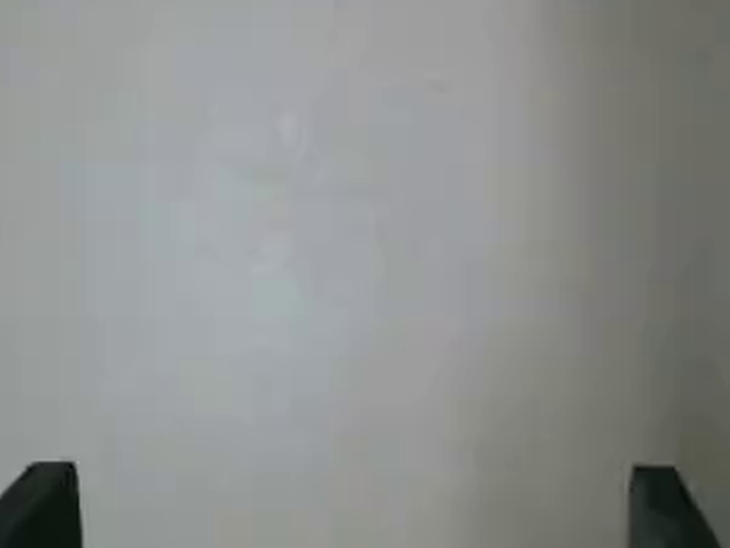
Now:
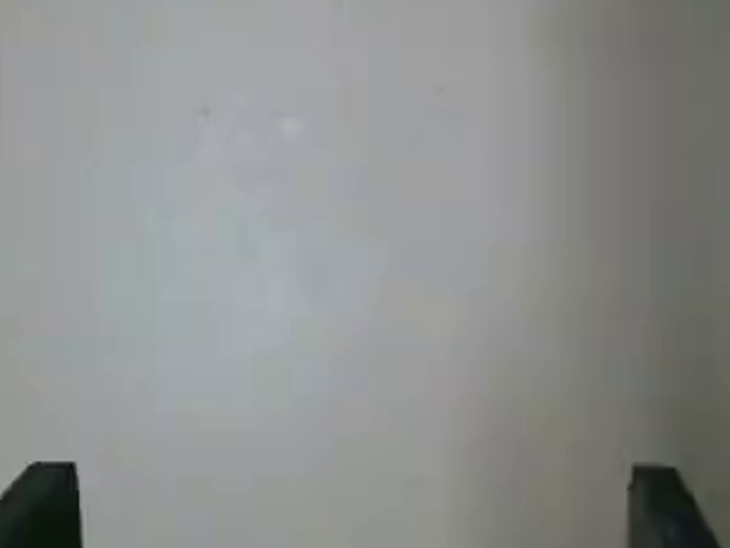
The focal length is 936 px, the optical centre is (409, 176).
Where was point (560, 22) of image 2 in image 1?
[557, 23]
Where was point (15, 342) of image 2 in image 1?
[14, 342]
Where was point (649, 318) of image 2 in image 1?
[646, 318]
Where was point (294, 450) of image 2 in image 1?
[292, 450]
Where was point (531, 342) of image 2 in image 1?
[529, 342]
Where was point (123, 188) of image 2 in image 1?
[122, 188]
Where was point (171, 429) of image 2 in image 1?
[169, 428]
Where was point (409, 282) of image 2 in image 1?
[406, 282]
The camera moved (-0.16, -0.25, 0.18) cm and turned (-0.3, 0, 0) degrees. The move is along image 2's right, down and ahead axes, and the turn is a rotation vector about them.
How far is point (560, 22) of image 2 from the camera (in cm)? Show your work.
Same point in image 1: (557, 23)
Lens distortion: small
Corrected for the turn = (557, 23) rotated by (0.3, 0, 0) degrees = (557, 18)
Parallax in y = 18 - 22 = -4 px, too small to triangulate
Depth by eye ≈ 54.0 cm
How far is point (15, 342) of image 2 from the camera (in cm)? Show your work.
Same point in image 1: (14, 342)
Lens distortion: small
Corrected for the turn = (14, 342) rotated by (0.3, 0, 0) degrees = (14, 337)
Parallax in y = 337 - 342 = -5 px, too small to triangulate
Depth by eye ≈ 59.5 cm
